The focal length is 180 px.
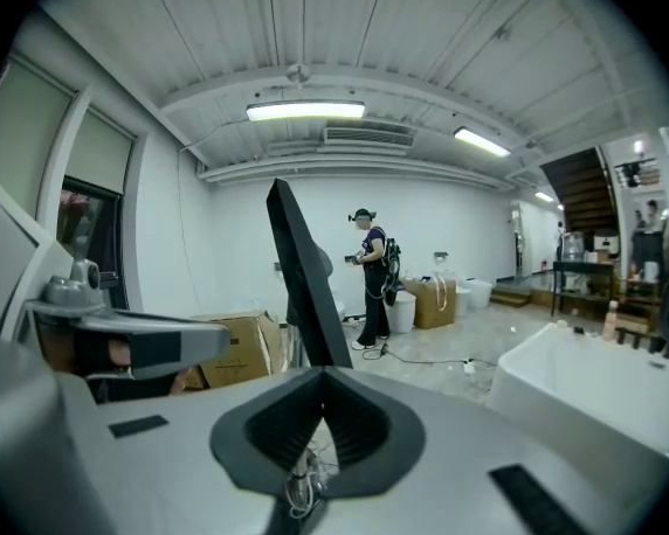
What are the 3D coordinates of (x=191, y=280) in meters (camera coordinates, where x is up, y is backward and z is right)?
(-0.150, -1.849, -1.813)

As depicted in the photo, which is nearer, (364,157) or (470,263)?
(364,157)

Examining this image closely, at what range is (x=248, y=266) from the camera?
2.58 m

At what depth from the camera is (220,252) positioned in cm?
250.9

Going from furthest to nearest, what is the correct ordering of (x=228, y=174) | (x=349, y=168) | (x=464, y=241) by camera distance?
(x=464, y=241) > (x=349, y=168) > (x=228, y=174)

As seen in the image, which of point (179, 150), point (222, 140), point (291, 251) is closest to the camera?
point (291, 251)

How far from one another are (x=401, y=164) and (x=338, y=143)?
1.11 metres

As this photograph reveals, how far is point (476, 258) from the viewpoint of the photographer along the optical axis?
10.242 ft

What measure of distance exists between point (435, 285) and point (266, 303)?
8.157 ft

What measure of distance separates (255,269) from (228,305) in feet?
2.50

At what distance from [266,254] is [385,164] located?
7.709 ft

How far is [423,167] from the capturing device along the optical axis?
2.63 metres

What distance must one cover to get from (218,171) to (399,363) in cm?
330.9

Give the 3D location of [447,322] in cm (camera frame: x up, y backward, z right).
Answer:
(-77.1, -222.5, 161.7)

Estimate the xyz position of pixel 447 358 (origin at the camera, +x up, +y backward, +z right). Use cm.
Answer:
(-87.6, -146.1, 112.5)

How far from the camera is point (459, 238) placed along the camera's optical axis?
10.051ft

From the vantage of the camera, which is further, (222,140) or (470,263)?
(470,263)

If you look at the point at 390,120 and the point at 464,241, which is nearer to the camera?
the point at 390,120

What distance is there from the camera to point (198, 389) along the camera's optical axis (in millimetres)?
1059

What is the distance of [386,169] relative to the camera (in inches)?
111.00

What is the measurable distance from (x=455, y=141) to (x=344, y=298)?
3.12 meters

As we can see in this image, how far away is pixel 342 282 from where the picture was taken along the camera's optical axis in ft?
9.17

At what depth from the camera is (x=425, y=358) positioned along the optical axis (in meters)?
1.54
